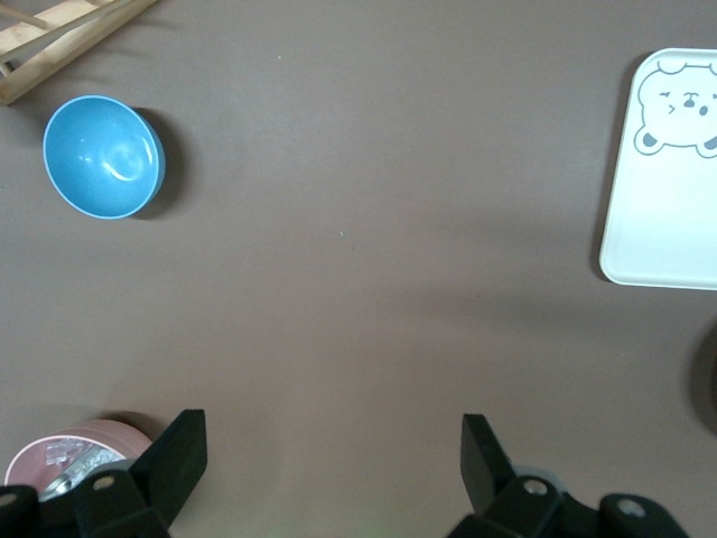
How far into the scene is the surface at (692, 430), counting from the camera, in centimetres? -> Roughly 57.8 centimetres.
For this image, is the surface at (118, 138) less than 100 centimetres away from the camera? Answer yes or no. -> yes
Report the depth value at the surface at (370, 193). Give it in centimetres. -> It's roughly 52.6 centimetres from the lens.
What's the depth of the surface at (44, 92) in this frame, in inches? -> I'd estimate 20.3 inches.
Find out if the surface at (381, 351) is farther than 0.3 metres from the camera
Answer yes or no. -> yes
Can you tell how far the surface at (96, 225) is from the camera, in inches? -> Roughly 21.7 inches from the viewpoint.
